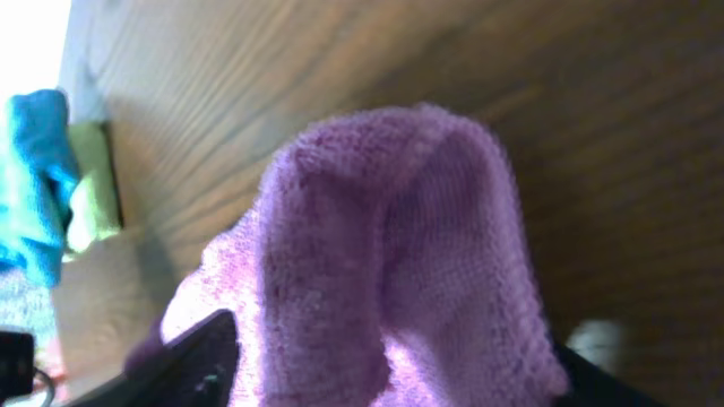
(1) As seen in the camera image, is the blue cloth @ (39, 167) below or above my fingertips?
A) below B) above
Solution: B
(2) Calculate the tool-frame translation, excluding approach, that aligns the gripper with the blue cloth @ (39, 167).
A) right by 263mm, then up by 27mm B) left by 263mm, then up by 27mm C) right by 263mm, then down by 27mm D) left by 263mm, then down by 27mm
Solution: D
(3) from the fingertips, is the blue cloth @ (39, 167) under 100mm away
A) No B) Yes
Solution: A
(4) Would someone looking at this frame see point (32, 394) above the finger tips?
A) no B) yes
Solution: A
